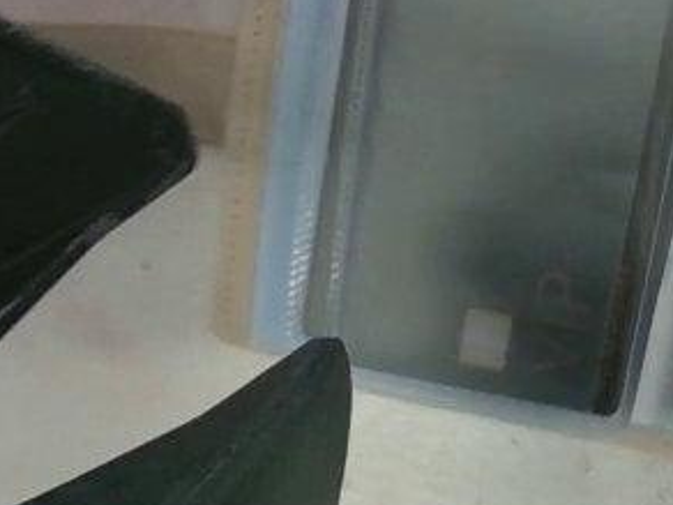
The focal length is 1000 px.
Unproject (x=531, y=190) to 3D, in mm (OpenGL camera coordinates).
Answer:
(37, 12, -186)

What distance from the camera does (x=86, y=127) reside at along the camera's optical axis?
6.81 inches

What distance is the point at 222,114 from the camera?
0.205 metres

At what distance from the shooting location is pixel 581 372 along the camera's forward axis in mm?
191

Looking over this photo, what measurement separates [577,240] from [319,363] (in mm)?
71

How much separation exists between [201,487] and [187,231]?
4.90 inches

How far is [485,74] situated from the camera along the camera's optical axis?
0.184 metres

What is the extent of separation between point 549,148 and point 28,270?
0.295 feet

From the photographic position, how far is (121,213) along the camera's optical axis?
0.181m

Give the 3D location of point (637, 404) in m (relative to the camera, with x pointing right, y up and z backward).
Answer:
(0.058, -0.030, -0.188)

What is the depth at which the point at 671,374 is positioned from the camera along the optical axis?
184 millimetres

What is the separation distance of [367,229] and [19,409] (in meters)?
0.093

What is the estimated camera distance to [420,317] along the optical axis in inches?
7.87

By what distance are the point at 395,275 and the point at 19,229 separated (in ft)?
0.228

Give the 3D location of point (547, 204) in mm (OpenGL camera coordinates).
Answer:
(40, 9, -185)

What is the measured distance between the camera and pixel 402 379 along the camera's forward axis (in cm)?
20.5

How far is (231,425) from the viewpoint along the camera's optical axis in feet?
0.362

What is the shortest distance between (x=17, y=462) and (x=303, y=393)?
140mm
